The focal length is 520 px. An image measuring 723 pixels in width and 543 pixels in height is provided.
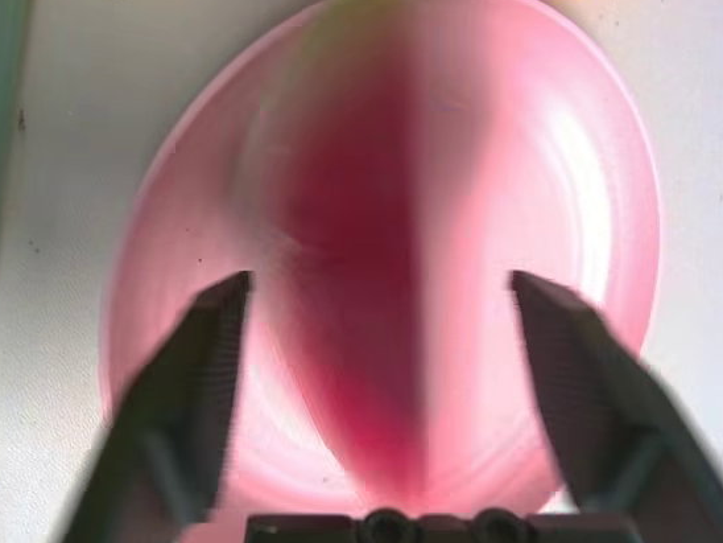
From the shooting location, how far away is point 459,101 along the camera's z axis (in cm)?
17.1

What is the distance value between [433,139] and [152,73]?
0.288ft

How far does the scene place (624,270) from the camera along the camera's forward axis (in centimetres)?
22.0

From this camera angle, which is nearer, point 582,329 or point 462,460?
point 582,329

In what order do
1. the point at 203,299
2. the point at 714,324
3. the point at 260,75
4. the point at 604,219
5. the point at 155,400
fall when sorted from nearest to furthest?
the point at 155,400
the point at 203,299
the point at 260,75
the point at 604,219
the point at 714,324

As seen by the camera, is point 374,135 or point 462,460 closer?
point 374,135

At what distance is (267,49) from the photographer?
14.4cm

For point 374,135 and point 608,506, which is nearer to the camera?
point 608,506

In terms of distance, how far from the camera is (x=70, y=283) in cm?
13.7

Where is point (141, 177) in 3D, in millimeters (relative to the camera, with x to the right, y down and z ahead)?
(-60, -26, 138)

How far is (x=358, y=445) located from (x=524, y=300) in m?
0.091

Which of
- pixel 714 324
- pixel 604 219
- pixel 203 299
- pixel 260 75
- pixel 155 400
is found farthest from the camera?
pixel 714 324

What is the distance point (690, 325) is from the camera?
269 mm

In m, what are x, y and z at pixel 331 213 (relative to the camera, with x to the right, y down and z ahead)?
(-0.009, -0.018, 0.159)

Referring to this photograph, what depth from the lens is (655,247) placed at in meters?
0.221

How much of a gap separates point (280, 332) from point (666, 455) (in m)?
0.109

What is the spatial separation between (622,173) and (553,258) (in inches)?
1.65

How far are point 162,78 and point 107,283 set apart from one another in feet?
0.191

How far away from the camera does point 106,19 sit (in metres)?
0.125

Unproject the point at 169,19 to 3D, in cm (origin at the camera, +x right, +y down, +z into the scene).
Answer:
(-5.0, -6.6, 13.1)

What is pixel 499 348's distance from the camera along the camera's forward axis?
0.205 metres

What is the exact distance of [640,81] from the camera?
8.00 inches
